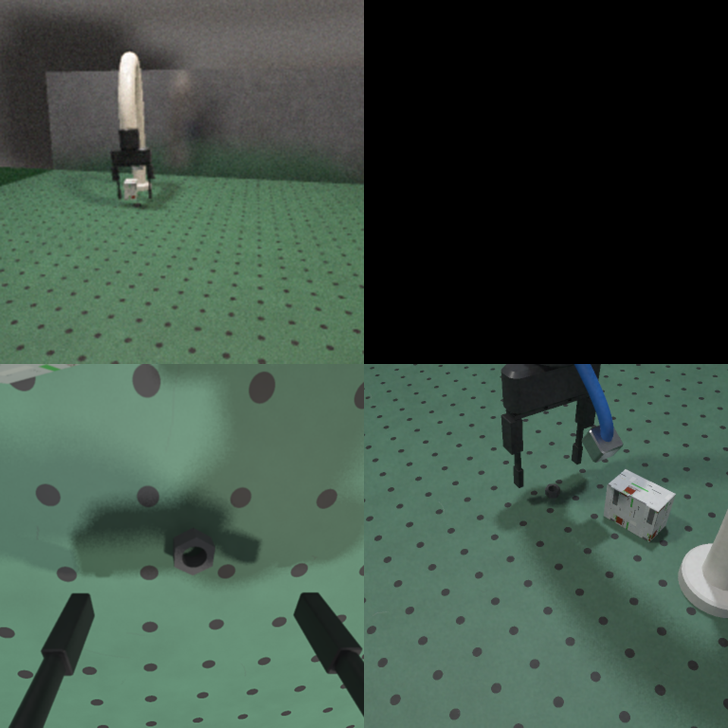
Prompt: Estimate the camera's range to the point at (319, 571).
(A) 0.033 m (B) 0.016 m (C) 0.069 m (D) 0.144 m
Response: (D) 0.144 m

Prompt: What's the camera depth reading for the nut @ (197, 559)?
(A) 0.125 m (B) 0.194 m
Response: (A) 0.125 m

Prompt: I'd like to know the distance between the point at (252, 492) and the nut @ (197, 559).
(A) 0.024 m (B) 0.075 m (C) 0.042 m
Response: (C) 0.042 m

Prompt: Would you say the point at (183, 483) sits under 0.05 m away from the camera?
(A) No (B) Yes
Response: (A) No

